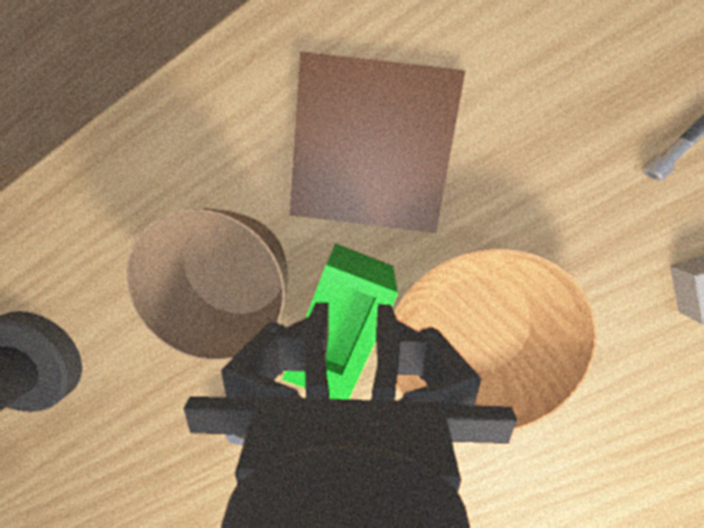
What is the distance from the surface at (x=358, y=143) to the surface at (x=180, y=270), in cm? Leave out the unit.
16.8
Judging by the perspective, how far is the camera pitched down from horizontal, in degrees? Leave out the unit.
73
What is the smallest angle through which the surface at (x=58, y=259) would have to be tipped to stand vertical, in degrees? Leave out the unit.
90
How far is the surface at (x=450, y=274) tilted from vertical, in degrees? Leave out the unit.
44
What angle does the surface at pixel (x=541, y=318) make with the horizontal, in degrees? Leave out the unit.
42
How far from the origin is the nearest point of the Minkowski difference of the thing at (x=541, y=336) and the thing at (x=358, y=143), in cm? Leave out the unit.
2.6
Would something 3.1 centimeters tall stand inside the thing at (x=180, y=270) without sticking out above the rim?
Yep.
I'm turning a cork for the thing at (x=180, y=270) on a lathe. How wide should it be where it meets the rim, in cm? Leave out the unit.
10.2
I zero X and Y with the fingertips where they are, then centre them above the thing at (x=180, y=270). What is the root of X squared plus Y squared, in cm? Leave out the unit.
10.1
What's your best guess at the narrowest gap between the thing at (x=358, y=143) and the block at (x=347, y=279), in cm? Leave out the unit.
1.8
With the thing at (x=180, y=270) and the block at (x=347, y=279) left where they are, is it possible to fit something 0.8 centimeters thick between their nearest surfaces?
Yep.
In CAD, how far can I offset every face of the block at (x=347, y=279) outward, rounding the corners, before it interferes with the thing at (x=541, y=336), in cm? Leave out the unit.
0.8
